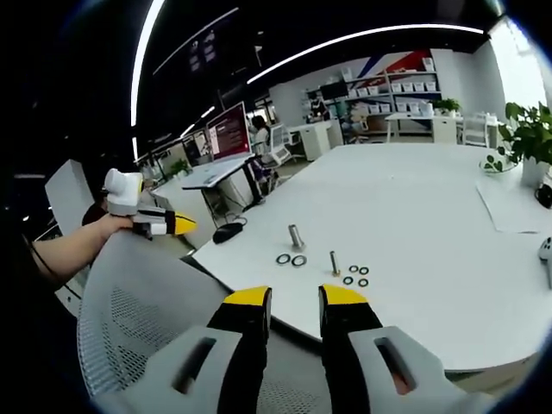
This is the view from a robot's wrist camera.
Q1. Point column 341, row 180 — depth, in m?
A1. The camera is 0.699 m from point column 341, row 180.

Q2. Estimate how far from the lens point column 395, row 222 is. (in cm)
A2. About 39.0 cm.

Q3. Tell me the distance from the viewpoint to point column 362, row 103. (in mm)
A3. Looks like 4481 mm.

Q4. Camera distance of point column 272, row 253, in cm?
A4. Depth: 44.1 cm.

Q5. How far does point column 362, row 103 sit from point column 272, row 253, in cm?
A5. It comes to 563.7 cm.

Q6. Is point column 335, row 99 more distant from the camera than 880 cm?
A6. nope

